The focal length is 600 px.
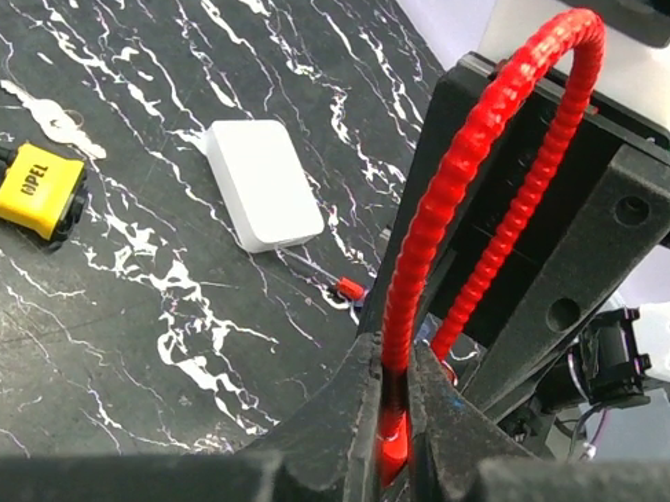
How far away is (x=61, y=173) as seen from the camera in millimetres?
377

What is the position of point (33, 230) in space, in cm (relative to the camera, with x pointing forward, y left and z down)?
(37.5, 17.7, -1.2)

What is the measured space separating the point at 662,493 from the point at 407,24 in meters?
0.79

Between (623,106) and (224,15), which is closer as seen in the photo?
(623,106)

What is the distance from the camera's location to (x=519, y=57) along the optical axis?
9.7 centimetres

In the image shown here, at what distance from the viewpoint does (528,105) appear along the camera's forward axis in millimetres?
152

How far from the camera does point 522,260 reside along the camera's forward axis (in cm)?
17.3

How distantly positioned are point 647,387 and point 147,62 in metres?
0.52

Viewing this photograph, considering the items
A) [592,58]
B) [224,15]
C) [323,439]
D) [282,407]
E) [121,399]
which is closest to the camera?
[323,439]

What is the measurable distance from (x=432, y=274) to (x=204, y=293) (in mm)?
295

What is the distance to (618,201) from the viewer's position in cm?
13.9

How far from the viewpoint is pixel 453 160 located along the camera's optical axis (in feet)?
0.31

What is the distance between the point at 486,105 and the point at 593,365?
0.52 m

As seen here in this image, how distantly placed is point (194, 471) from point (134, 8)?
1.740ft

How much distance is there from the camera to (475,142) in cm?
9.4

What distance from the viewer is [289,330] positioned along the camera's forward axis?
0.47 m

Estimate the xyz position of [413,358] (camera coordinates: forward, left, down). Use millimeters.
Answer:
(122, -16, 22)

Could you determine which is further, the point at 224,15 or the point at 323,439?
the point at 224,15

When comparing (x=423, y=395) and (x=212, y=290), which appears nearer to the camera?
(x=423, y=395)

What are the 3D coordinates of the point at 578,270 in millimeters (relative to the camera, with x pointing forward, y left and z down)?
(149, -64, 5)

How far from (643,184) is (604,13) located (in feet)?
0.14

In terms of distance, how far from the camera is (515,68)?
0.10 m

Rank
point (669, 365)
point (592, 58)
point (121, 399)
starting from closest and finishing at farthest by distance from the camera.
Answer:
point (592, 58)
point (121, 399)
point (669, 365)
